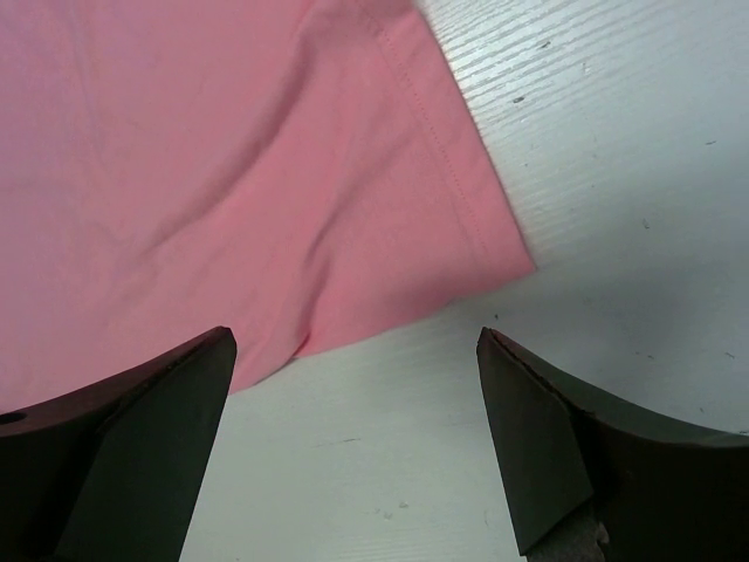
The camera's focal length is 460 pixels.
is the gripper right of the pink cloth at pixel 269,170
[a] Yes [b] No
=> [a] Yes
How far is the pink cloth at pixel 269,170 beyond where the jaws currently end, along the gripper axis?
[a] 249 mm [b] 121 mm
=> [b] 121 mm
